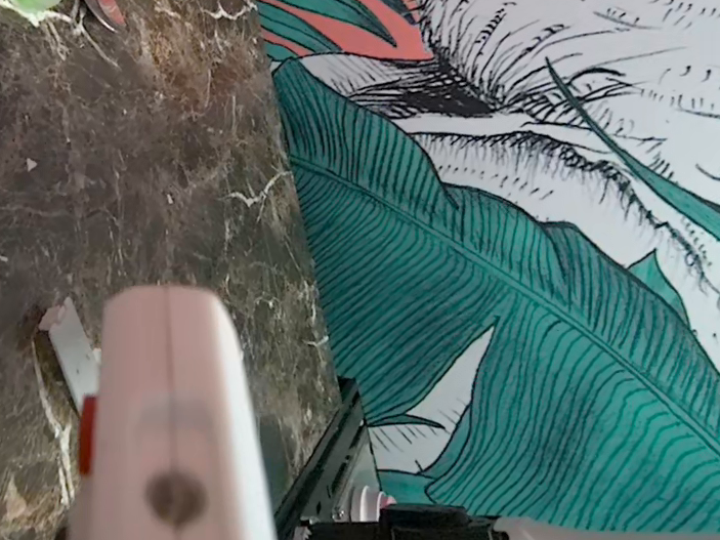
Of the point at (323, 389) and the point at (228, 191), the more remote from the camera is the point at (323, 389).
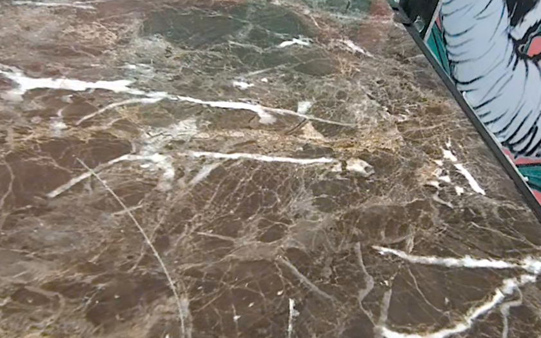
Of the point at (137, 108) and the point at (465, 312), the more remote from the camera is the point at (137, 108).
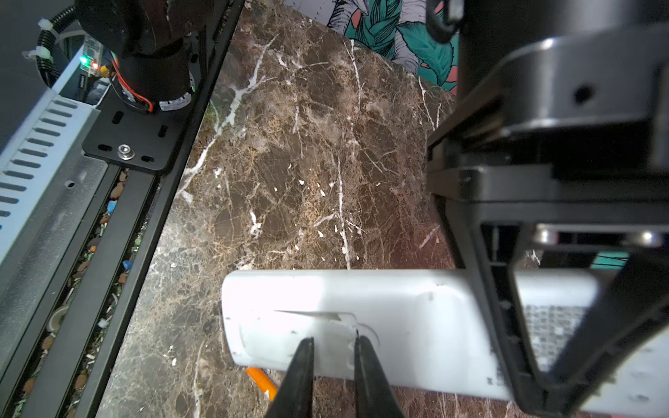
Of the point at (116, 111) and the point at (389, 334), the more remote from the camera is the point at (116, 111).
